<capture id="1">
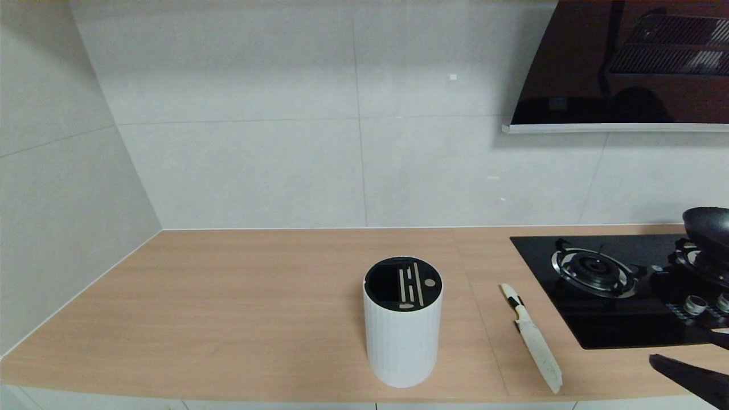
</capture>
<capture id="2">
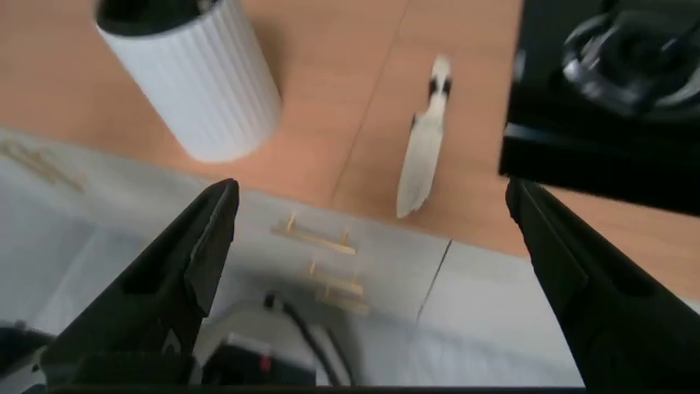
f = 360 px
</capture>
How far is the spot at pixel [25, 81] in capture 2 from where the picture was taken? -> 61.5 cm.
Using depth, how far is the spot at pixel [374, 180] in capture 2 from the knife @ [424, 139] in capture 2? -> 8.2 cm.
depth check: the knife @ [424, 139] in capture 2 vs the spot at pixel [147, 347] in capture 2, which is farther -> The knife @ [424, 139] in capture 2.
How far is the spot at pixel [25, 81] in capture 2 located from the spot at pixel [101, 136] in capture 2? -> 23.1 cm.
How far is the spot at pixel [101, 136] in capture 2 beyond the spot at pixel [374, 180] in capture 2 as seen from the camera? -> 8.6 cm.
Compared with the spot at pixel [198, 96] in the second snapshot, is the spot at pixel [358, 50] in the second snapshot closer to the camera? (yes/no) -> No.
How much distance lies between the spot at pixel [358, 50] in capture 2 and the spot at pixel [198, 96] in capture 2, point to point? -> 26.7 cm.
